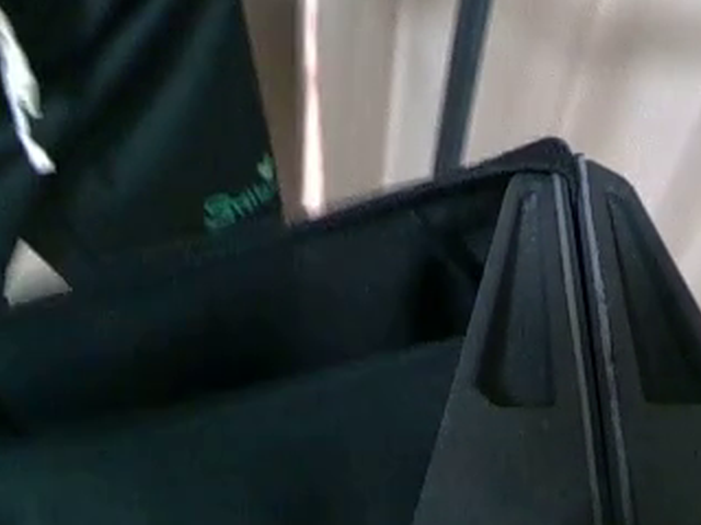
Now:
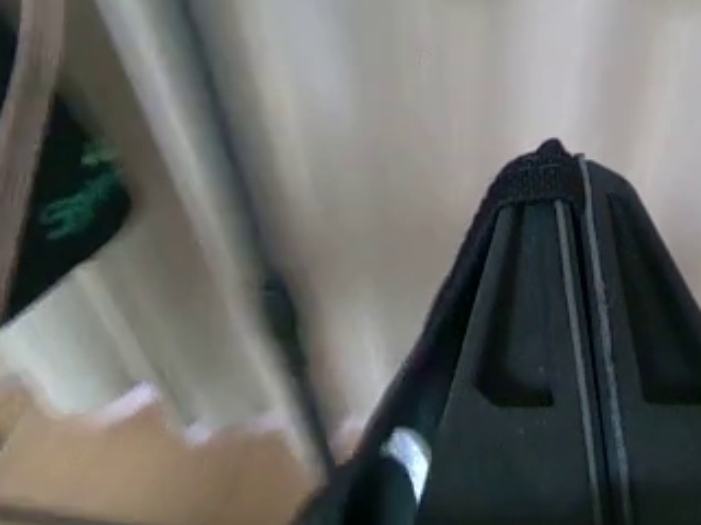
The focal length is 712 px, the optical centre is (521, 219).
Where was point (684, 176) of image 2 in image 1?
out of view
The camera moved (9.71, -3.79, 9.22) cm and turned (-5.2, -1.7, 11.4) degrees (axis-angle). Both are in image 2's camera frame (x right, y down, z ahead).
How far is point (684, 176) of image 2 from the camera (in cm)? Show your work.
In image 1: out of view, so can't triangulate
Depth by eye ~ 67.4 cm
